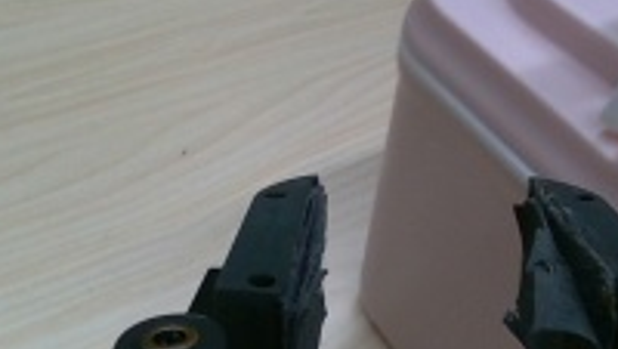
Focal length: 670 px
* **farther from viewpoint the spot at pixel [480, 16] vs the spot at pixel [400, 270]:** The spot at pixel [400, 270]
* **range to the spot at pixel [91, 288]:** 28 centimetres
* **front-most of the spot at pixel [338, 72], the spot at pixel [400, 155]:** The spot at pixel [400, 155]
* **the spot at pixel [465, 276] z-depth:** 20 centimetres
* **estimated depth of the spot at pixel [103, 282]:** 28 centimetres
